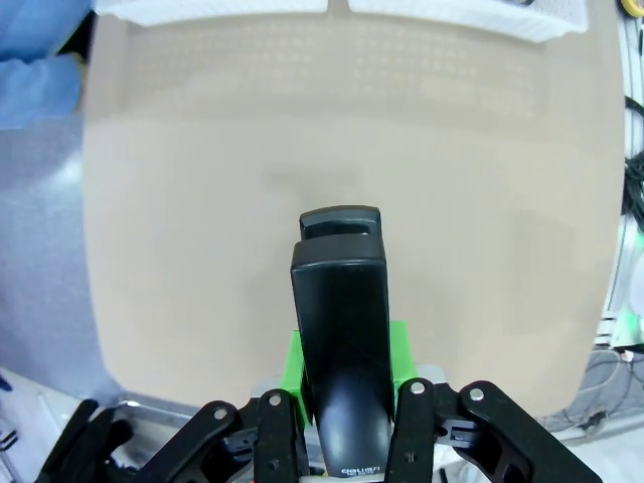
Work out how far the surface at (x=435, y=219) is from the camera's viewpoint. 12.9 inches
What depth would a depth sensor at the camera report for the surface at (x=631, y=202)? 15.9 inches
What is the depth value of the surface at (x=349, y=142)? 12.5 inches
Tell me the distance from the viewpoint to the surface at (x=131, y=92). 12.5 inches
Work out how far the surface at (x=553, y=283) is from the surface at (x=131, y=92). 19.2 inches
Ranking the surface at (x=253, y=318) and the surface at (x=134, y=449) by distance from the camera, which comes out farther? the surface at (x=134, y=449)
